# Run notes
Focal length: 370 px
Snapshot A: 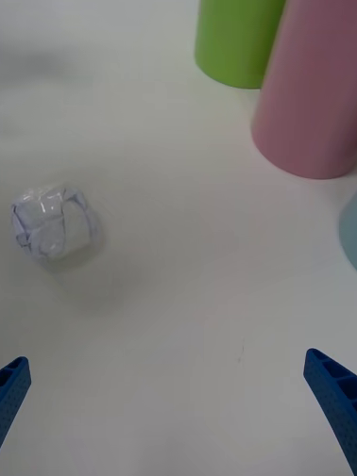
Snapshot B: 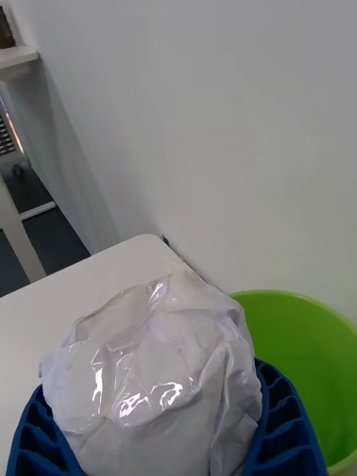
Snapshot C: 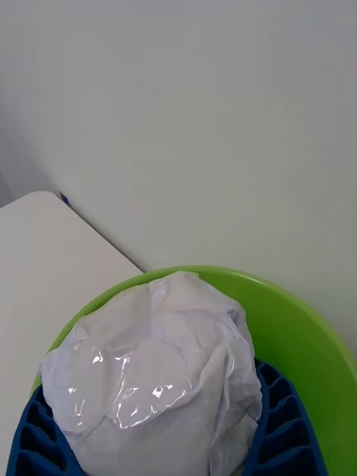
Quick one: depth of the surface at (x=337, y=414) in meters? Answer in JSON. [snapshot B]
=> {"result_m": 0.331}
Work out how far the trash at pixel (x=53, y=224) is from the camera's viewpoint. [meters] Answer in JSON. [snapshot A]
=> {"result_m": 0.335}
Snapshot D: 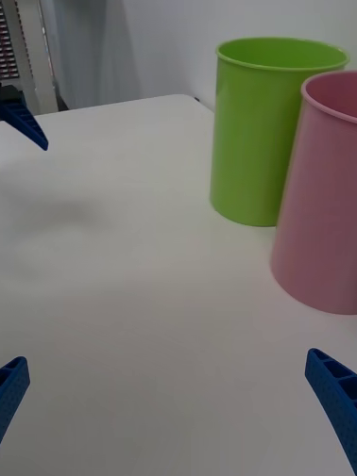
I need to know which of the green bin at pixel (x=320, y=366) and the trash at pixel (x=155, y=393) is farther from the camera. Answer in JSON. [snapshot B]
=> {"result": "green bin"}
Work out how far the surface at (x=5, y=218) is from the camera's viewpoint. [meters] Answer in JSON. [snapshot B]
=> {"result_m": 1.389}
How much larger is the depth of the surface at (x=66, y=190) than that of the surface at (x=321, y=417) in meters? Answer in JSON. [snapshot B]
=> {"result_m": 1.457}
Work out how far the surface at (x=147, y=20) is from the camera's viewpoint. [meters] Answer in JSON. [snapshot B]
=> {"result_m": 0.528}
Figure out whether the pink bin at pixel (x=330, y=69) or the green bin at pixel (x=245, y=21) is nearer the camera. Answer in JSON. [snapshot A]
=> {"result": "pink bin"}
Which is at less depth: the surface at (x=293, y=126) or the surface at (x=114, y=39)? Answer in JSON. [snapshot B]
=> {"result": "surface at (x=293, y=126)"}
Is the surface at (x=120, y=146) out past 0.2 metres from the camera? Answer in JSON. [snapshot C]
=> {"result": true}
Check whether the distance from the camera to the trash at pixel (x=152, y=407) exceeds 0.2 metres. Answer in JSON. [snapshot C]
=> {"result": false}
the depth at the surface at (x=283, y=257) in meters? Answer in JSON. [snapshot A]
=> {"result_m": 0.402}
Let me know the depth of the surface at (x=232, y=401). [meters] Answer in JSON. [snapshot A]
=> {"result_m": 0.319}
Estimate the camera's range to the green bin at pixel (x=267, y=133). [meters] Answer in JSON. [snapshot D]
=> {"result_m": 0.466}
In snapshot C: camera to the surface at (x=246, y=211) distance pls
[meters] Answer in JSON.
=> {"result_m": 0.312}
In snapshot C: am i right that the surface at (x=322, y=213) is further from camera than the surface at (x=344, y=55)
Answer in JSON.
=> {"result": true}
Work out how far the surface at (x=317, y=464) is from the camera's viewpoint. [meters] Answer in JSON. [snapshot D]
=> {"result_m": 0.303}
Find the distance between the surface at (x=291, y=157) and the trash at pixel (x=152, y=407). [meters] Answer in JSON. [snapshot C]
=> {"result_m": 0.206}
